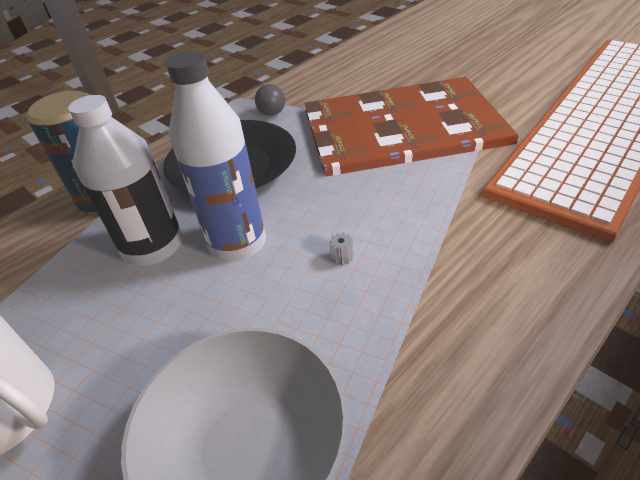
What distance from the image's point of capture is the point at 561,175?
0.502 meters

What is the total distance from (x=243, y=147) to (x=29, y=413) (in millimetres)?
250

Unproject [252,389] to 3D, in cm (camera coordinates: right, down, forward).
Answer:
(-5.2, 11.5, 36.5)

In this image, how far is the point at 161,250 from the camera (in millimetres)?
475

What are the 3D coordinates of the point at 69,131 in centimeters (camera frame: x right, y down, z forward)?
(-24.8, -10.7, 47.1)

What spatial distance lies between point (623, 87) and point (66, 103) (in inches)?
26.28

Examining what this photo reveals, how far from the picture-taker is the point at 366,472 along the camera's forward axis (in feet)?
1.055

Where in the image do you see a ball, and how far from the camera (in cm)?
(270,99), 64.2 cm

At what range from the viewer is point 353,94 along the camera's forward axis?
70.1 centimetres

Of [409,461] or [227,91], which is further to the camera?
[227,91]

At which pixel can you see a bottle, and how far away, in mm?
(213, 161), 392 mm

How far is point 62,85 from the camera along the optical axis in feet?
8.236

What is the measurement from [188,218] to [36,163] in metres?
1.805

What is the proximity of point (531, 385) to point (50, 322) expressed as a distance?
41.4 centimetres

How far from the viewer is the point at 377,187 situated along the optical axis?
21.20 inches

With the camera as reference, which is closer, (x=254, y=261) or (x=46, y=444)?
(x=46, y=444)

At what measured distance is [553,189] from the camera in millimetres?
487

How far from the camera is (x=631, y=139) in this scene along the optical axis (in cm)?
53.7

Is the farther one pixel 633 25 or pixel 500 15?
pixel 500 15
